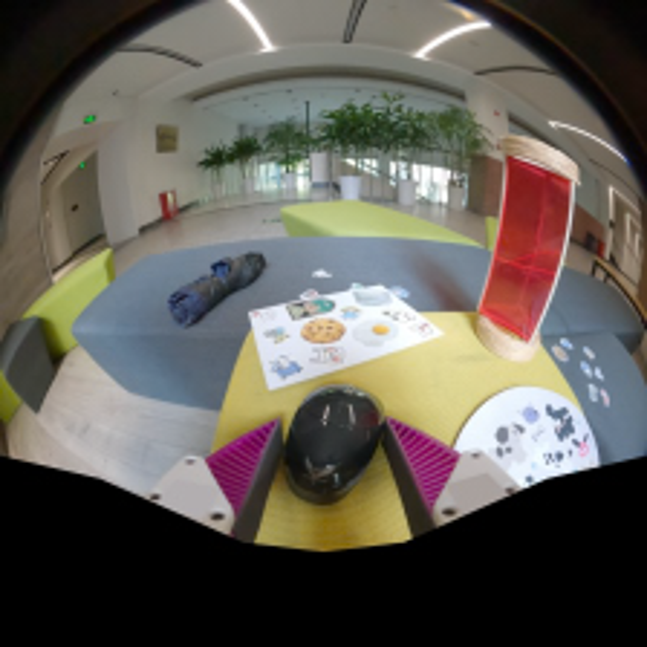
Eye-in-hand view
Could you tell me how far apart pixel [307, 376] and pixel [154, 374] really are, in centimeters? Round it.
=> 52 centimeters.
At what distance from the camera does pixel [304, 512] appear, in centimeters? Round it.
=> 14 centimeters.
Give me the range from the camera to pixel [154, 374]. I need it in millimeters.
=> 538 millimeters.
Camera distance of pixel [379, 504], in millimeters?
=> 140 millimeters.
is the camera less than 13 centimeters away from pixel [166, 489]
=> Yes.
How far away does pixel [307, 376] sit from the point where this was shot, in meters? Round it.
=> 0.24 meters.
